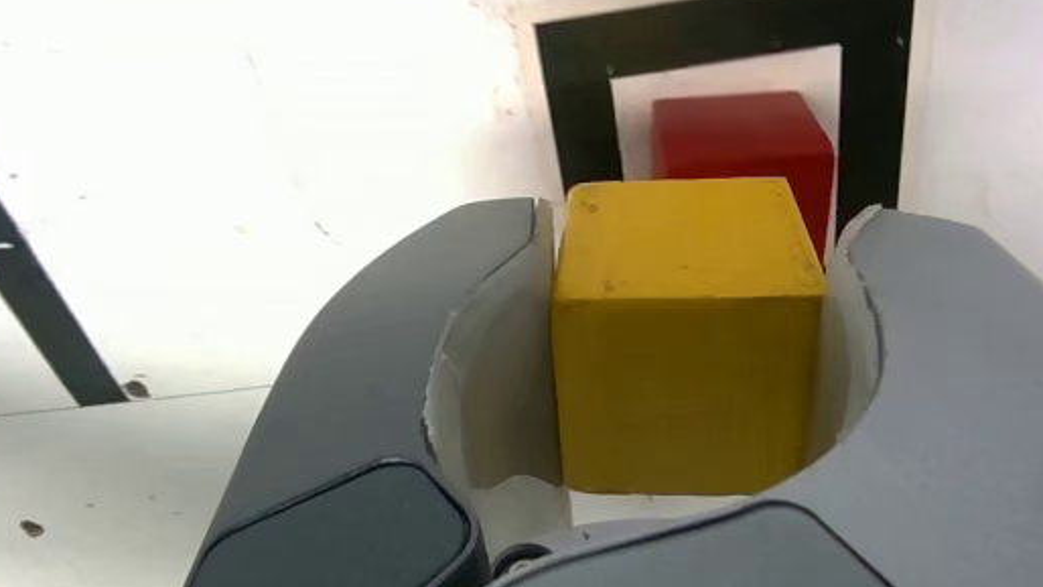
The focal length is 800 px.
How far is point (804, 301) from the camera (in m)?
0.11
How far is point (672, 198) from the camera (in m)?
0.14
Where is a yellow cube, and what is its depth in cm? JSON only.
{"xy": [690, 338], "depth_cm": 11.2}
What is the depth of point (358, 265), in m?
0.25
